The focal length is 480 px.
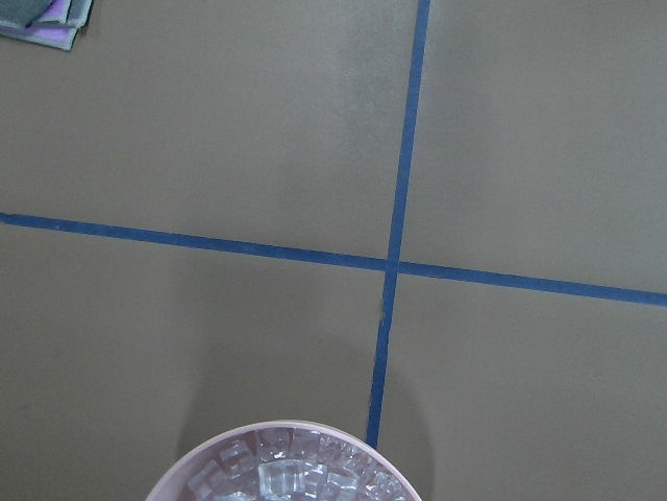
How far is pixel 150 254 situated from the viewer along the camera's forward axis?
1.348ft

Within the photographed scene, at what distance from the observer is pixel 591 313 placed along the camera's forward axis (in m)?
0.392

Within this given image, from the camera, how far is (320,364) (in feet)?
1.297

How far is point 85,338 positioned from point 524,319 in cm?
36.5

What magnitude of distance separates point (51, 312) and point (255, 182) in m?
0.206

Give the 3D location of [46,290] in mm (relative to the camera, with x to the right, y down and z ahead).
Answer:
(-246, 36, 411)

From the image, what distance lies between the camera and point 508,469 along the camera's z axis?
1.255ft

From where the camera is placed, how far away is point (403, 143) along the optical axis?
0.412m

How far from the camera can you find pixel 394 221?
40.6 cm

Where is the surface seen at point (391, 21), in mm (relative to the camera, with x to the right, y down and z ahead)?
(50, -200, 423)

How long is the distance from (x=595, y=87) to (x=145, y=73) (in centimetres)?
39.1

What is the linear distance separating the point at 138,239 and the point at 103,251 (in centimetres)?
3.1

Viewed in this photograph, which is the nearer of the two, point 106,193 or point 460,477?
point 460,477

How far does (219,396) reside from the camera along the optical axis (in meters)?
0.396

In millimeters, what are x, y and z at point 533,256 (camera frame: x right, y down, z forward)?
(164, 6, 398)

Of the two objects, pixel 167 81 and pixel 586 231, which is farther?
pixel 167 81

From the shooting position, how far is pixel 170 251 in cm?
41.1

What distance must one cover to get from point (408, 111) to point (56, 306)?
343 millimetres

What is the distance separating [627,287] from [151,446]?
0.410 m

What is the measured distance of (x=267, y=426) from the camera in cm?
29.3
